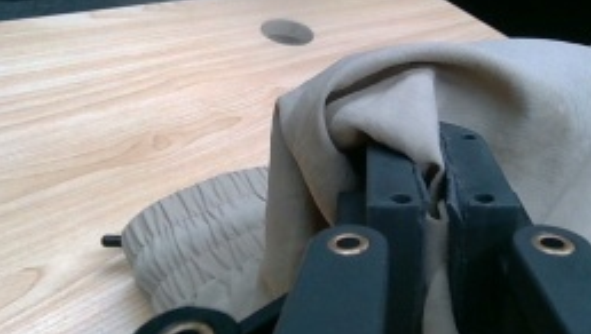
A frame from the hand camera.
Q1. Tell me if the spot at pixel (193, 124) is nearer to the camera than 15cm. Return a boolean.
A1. false

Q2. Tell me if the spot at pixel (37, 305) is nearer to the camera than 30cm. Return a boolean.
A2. true

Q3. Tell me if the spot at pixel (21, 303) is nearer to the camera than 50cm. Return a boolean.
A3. true

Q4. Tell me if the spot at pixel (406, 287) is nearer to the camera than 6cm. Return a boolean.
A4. false

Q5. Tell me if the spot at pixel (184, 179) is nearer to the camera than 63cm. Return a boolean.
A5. true

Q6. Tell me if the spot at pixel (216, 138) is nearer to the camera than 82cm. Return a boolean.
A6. true

